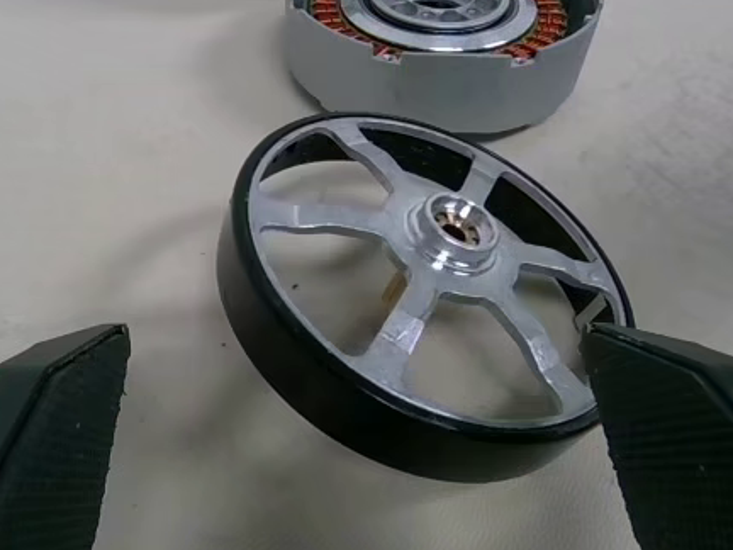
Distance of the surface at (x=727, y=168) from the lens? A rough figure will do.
Approximately 0.19m.
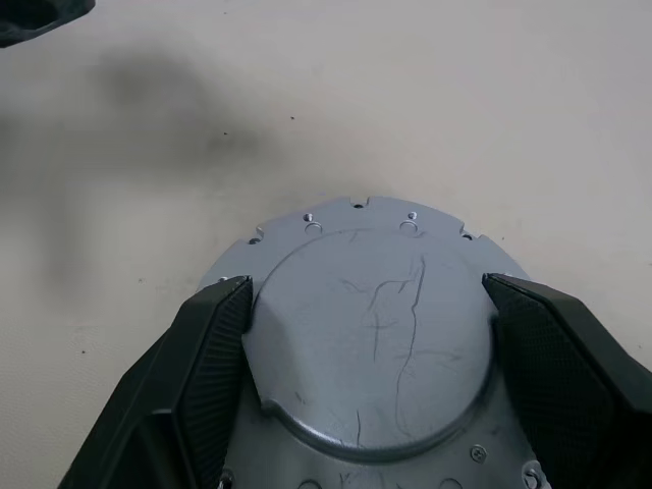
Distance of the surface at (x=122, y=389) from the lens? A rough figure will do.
Approximately 0.06m.
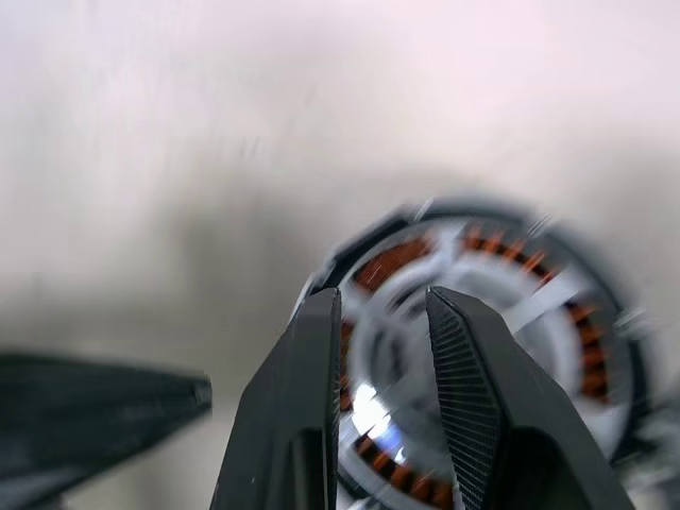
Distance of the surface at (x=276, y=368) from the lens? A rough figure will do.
Approximately 0.07m.
